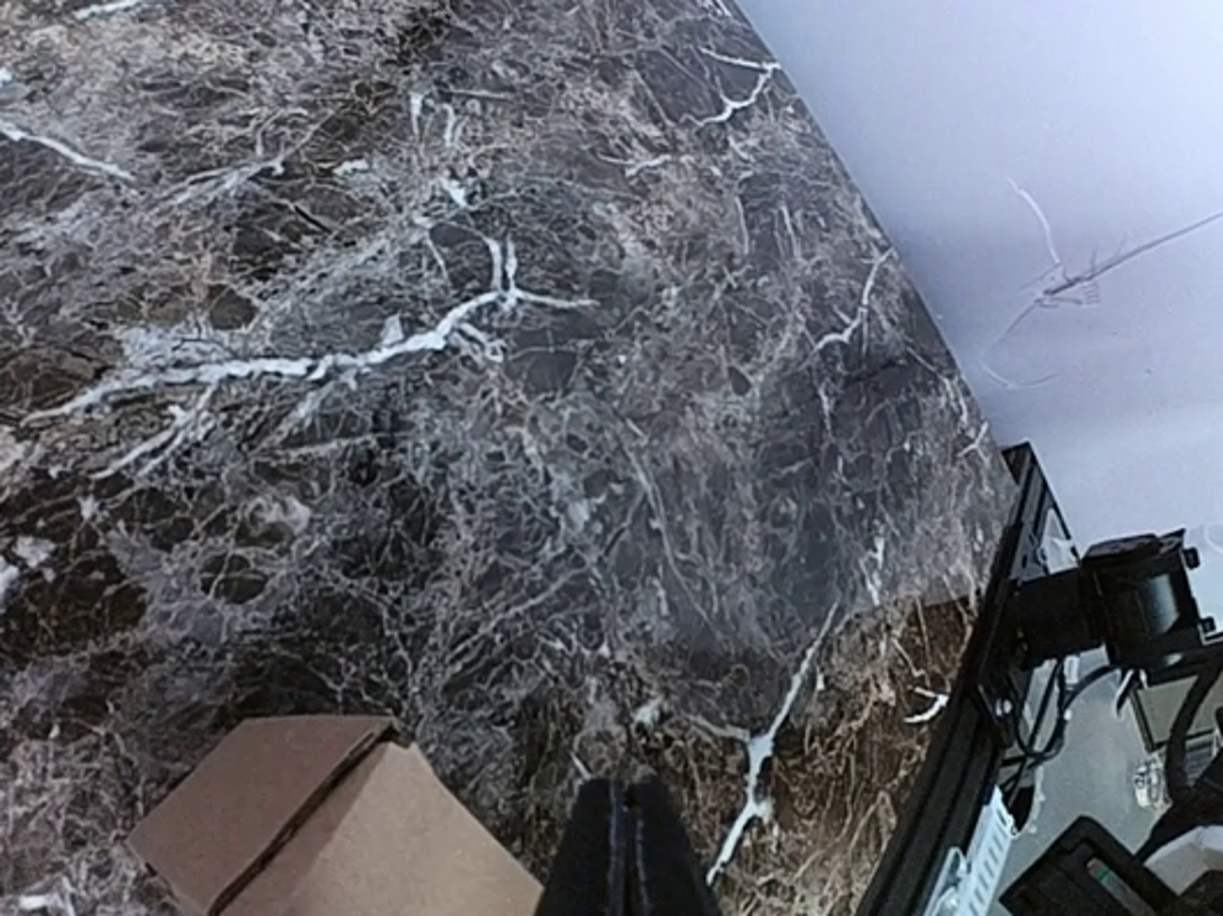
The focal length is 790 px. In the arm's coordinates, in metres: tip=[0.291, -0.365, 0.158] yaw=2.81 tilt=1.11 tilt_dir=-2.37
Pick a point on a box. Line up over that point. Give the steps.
Box: at (310, 831)
Spot straight below the gripper: (438, 799)
Gap right in the picture ≈ -0.024 m
Gap up in the picture ≈ -0.007 m
Picture right, in the arm's axes = (cos(yaw), sin(yaw)) = (cos(2.81), sin(2.81)) = (-0.946, 0.326)
Picture up, in the arm's axes = (-sin(yaw), cos(yaw)) = (-0.326, -0.946)
Move = gap right · picture right + gap up · picture up = -0.024 · (-0.946, 0.326) + (-0.007) · (-0.326, -0.946) = (0.025, -0.001) m
New position = tip + move = (0.291, -0.365) + (0.025, -0.001) = (0.316, -0.366) m
Length of the move = √(0.025² + (-0.001)²) = 0.025 m
Lined up before moving (within 0.02 m)? 0.025 ≥ 0.02, so no
